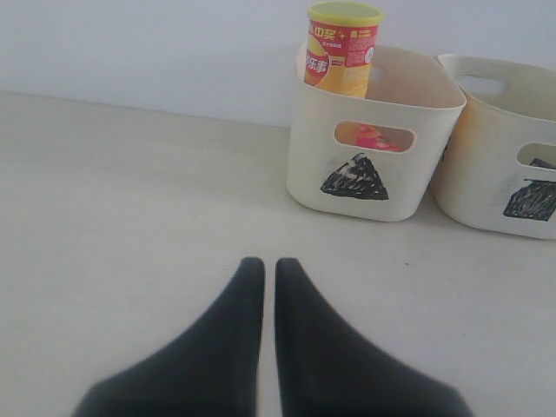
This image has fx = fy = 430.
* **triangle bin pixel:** (308, 148)
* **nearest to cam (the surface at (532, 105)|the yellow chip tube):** The yellow chip tube.
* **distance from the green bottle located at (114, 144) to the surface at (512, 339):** No green bottle in view.
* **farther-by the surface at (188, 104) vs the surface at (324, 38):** 27.9 centimetres.
